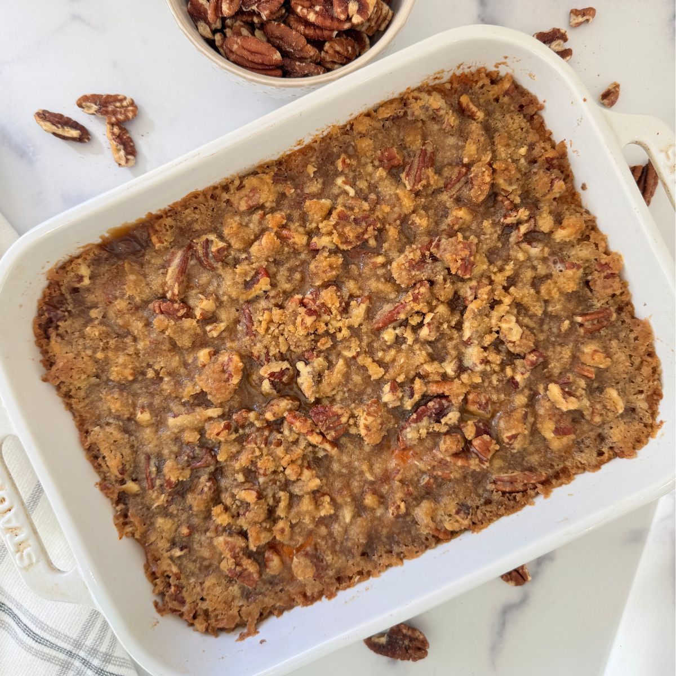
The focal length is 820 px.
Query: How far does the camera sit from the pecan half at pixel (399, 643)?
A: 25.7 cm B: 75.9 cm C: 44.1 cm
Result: C: 44.1 cm
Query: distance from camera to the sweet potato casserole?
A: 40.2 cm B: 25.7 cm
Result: A: 40.2 cm
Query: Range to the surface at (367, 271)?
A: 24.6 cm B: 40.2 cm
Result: B: 40.2 cm
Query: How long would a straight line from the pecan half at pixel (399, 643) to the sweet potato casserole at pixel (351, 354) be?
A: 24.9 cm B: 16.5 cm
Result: B: 16.5 cm
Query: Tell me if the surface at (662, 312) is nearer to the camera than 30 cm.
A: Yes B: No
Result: B: No
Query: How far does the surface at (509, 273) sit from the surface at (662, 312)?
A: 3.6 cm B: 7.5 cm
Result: B: 7.5 cm
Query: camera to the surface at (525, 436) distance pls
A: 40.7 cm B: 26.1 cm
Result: A: 40.7 cm
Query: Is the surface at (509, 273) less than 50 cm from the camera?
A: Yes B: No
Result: A: Yes
